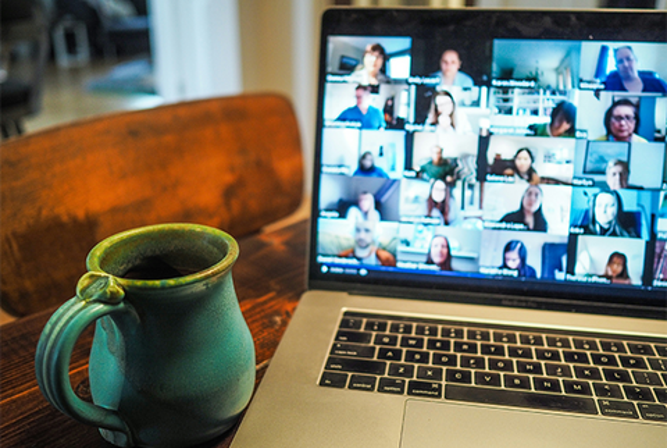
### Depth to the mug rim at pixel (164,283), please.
It's 44 cm away.

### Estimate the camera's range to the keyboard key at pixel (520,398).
It's about 51 cm away.

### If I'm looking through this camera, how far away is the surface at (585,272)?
Its depth is about 60 cm.

